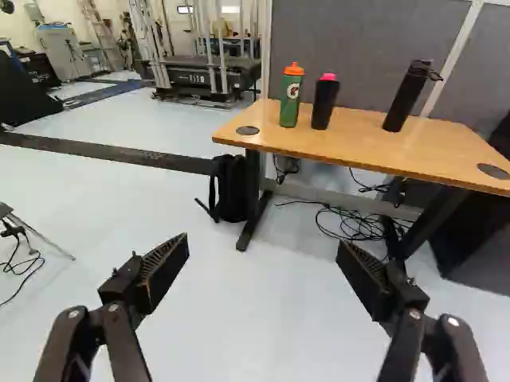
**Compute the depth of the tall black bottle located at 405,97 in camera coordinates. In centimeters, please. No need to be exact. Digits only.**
71

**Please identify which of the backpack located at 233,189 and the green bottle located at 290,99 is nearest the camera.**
green bottle

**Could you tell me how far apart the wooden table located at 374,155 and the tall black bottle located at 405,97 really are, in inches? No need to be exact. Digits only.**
12

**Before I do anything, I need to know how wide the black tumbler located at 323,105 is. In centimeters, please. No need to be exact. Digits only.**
8

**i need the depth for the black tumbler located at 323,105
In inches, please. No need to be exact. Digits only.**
28

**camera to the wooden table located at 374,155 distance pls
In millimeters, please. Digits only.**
624

